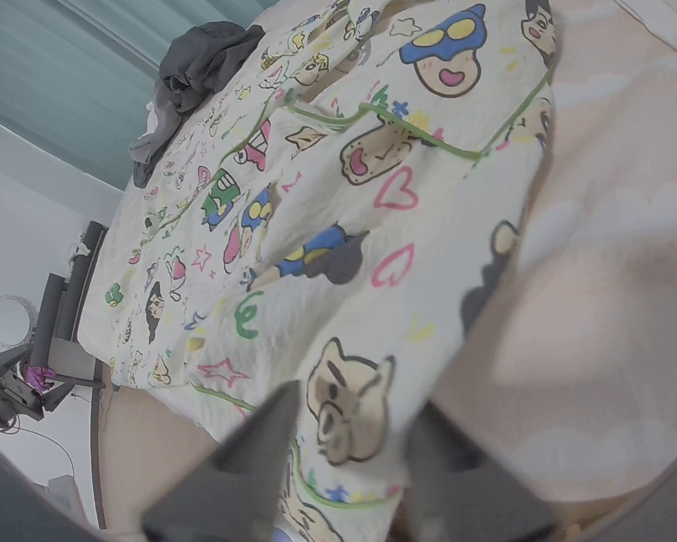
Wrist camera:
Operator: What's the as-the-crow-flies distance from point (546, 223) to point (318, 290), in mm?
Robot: 91 mm
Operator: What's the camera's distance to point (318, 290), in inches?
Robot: 4.2 in
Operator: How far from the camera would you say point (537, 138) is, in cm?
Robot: 7.7 cm
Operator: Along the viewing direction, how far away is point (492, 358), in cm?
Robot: 7.2 cm
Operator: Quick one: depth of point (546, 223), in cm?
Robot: 7.2 cm
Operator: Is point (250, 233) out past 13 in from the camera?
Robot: no
